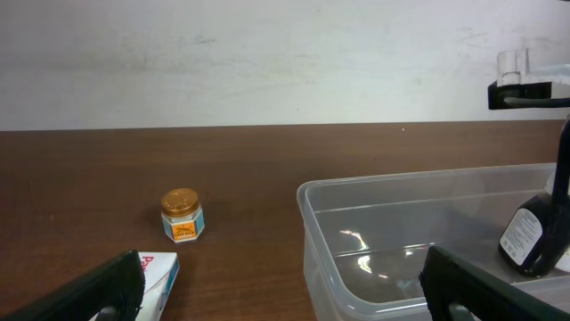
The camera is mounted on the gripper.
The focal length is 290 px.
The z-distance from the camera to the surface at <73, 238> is 32 cm.
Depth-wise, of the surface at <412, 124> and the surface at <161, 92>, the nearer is the surface at <161, 92>.
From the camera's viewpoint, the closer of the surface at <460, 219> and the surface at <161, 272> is the surface at <161, 272>.
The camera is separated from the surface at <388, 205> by 29 cm.
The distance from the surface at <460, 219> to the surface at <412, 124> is 39 cm.
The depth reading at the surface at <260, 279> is 29 cm.
